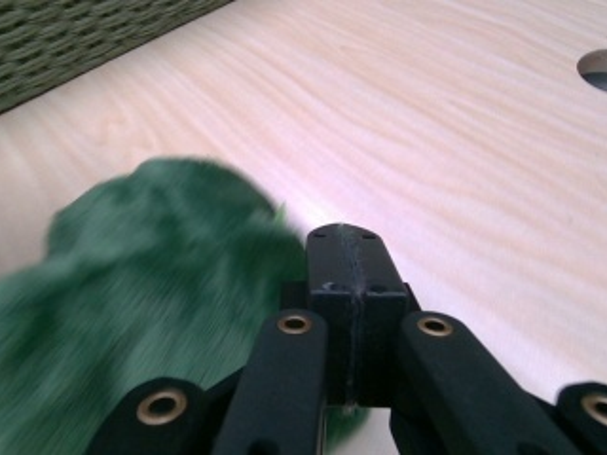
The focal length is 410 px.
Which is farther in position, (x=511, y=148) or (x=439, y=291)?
(x=511, y=148)

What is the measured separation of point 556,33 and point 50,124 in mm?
373

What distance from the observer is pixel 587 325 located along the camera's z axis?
0.179m

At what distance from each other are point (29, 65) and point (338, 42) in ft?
0.766

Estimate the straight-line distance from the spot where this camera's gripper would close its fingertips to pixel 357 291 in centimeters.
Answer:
3.4

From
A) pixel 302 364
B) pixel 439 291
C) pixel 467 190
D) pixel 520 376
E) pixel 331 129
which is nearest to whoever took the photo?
pixel 302 364

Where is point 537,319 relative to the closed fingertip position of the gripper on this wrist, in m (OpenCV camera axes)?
(0.096, 0.032, 0.070)

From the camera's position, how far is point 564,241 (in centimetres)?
20.2

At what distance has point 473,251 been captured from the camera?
0.205 metres

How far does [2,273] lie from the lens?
22.7cm

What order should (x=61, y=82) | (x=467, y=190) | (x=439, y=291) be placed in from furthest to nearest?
(x=61, y=82) → (x=467, y=190) → (x=439, y=291)

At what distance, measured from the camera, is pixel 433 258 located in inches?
8.07

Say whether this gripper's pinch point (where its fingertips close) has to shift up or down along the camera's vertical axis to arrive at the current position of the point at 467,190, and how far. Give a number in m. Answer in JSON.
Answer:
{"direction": "up", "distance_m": 0.029}

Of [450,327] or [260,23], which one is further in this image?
[260,23]

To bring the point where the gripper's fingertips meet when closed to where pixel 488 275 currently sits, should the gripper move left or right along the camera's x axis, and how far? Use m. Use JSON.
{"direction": "right", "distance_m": 0.081}

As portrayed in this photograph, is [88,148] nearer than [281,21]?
Yes

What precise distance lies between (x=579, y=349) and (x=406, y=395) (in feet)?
0.475

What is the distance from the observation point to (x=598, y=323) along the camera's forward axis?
179mm

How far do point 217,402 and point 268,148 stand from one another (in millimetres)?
212

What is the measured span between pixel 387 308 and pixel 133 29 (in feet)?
1.145

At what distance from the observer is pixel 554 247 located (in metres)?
0.202

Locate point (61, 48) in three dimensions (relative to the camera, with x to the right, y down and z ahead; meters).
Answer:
(-0.185, -0.137, 0.310)

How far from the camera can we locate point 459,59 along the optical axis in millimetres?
290

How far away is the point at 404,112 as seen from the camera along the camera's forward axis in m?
0.265

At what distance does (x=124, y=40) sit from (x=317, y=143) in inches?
7.93

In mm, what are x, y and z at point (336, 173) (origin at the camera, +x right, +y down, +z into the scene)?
(19, -32, 242)

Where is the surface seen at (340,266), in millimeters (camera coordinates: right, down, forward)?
(8, 8, 88)
